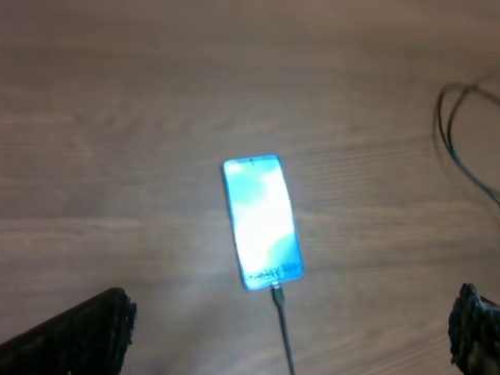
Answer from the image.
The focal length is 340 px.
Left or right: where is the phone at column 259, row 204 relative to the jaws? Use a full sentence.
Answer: Compared with the jaws, the phone at column 259, row 204 is off to the left.
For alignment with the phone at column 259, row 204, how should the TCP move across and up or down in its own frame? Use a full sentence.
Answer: The in-plane displacement from the gripper axis to the phone at column 259, row 204 amounts to 4.6 cm left and 13.1 cm down.
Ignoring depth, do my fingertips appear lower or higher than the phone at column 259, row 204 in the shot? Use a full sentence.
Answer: In the shot, the fingertips appear lower than the phone at column 259, row 204.
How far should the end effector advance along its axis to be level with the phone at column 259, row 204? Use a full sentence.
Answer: In the gripper's forward direction, the gap from the tips to the phone at column 259, row 204 measures 29.7 cm.
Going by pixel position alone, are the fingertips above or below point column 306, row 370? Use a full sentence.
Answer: The fingertips appear above point column 306, row 370 in the camera image.
